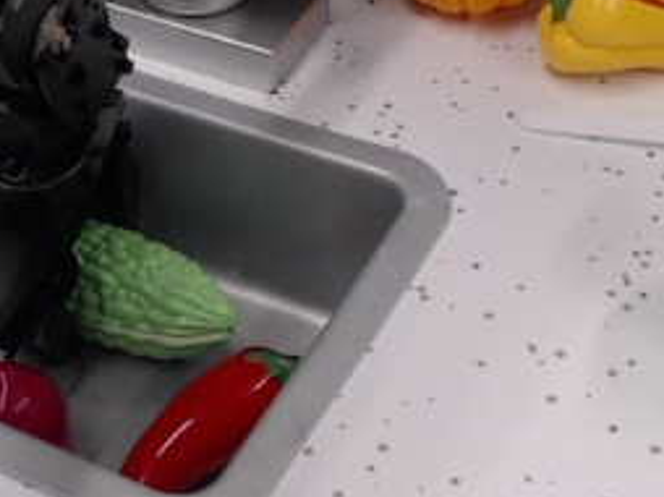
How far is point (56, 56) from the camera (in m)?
0.435
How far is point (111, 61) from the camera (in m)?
0.481
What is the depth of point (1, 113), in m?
0.473
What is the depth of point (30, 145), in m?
0.484
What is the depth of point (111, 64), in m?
0.482
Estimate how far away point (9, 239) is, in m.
0.538
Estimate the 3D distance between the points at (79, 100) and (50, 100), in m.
0.008
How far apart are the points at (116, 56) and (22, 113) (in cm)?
3.7
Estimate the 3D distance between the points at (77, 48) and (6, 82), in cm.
3.1
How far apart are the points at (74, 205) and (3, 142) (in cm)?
4.8
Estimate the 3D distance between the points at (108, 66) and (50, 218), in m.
0.060
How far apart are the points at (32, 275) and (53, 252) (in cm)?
1.1
